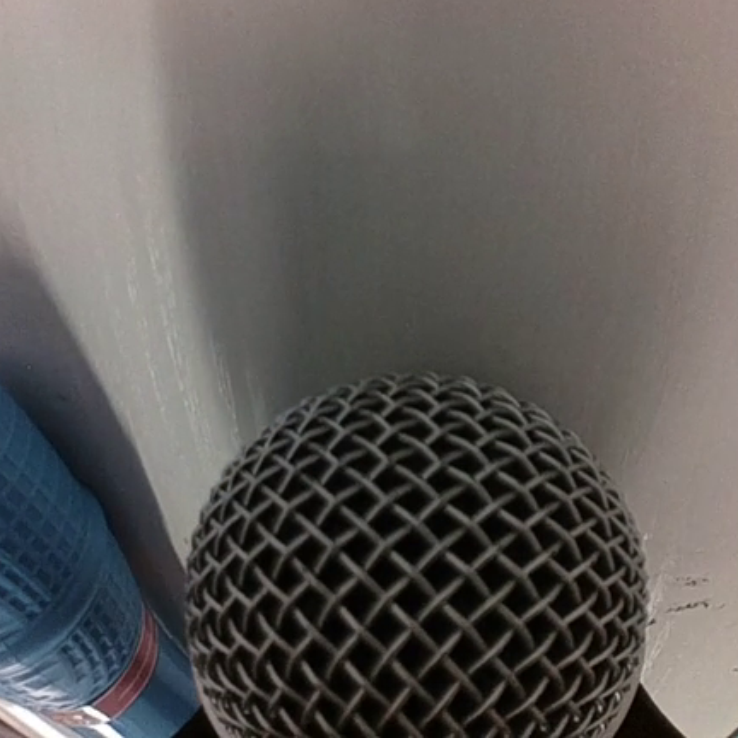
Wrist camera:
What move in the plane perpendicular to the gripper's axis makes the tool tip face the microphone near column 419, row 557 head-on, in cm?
left by 0.0, then up by 5.1

